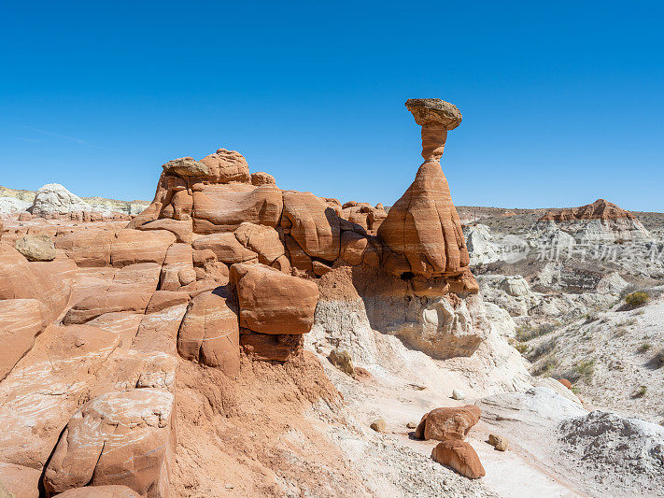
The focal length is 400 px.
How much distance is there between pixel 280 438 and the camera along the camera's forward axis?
252 inches

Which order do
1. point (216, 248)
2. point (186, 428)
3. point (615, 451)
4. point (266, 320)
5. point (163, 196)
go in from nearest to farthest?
point (186, 428)
point (266, 320)
point (615, 451)
point (216, 248)
point (163, 196)

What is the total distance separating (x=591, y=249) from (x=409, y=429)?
45352mm

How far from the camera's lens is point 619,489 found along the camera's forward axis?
319 inches

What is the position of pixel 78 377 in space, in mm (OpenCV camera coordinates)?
(-3378, 1707, 5410)

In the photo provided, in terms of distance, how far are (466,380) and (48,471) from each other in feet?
47.0

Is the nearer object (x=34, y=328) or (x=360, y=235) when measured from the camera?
(x=34, y=328)

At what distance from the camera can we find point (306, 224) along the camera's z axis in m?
14.4

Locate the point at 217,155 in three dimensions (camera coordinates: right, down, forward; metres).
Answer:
(-4.58, -3.73, 16.11)

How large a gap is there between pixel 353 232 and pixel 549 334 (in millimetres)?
16368

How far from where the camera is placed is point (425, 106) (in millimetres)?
15221

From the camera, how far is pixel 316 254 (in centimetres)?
1473

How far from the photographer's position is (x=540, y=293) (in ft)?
109

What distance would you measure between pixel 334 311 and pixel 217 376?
8407mm

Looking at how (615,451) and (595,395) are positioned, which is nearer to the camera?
(615,451)

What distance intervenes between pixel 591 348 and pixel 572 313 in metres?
11.6

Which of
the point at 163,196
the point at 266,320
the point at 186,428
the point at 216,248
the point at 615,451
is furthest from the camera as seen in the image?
the point at 163,196

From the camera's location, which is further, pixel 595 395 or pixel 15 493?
pixel 595 395

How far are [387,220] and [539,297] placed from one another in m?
21.9

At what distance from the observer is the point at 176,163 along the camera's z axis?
46.9 ft

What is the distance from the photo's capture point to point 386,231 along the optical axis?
16046mm

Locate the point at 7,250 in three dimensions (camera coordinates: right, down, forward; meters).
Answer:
(-5.53, 0.03, 6.91)

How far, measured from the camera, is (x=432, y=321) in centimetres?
1570
